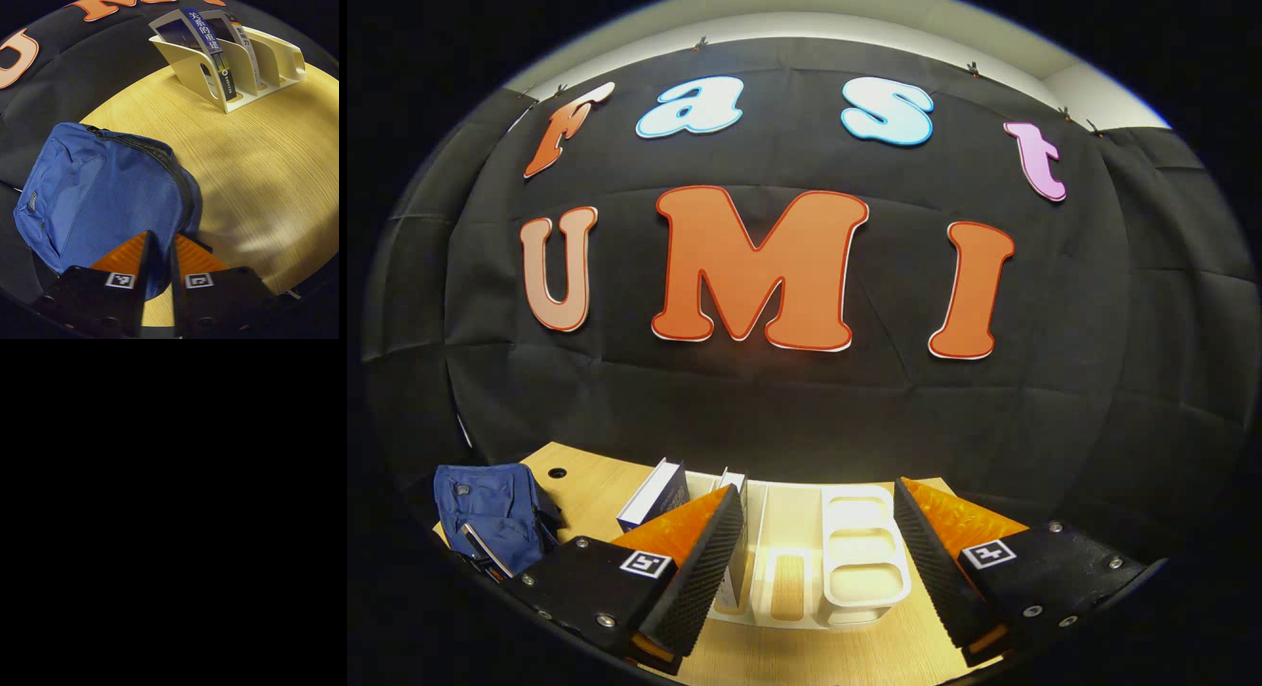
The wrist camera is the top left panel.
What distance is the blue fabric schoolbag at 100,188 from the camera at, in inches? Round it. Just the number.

8

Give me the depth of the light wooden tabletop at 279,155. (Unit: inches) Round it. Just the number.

7

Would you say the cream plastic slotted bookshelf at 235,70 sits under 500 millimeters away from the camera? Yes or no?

yes

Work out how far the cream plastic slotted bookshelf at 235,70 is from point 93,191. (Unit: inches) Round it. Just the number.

14

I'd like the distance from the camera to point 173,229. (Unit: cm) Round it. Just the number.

13

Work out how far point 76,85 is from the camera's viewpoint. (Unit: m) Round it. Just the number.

0.40

